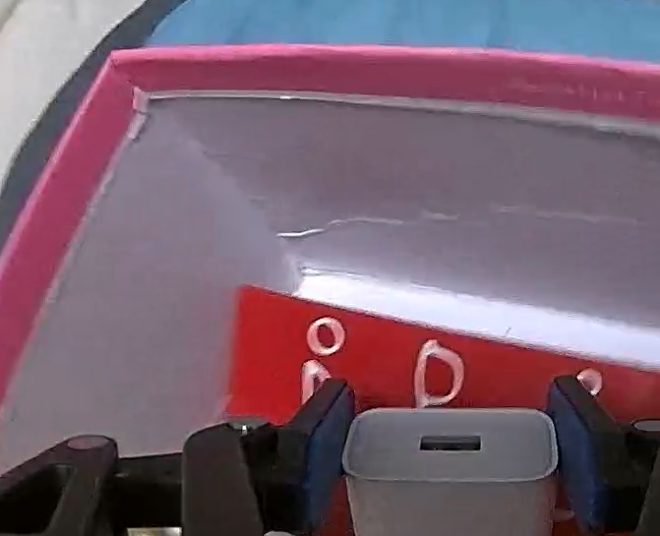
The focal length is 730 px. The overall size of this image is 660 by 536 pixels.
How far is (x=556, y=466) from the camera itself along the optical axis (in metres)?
0.117

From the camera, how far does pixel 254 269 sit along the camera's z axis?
0.698 feet

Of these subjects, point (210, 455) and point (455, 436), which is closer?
point (210, 455)

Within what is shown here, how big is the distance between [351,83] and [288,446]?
64 millimetres

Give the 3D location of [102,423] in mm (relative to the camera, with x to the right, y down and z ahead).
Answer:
(-59, 39, 178)

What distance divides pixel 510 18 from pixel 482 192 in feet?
0.512

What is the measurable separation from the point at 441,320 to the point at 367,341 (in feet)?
0.068

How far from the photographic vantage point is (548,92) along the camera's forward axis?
0.109m

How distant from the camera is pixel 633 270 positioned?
0.151m

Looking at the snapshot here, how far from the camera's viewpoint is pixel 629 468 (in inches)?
3.63

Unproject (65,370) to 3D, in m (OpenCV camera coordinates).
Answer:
(-0.063, 0.024, 0.166)

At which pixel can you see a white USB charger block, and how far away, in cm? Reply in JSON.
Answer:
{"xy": [449, 499], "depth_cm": 12.1}

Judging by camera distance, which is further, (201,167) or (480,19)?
(480,19)

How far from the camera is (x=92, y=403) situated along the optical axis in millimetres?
175

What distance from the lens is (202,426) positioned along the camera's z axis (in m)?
0.208

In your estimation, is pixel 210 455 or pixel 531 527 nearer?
pixel 210 455

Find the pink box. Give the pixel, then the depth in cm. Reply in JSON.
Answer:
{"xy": [616, 105], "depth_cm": 10.5}

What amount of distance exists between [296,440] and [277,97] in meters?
0.069

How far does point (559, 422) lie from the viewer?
0.121 meters
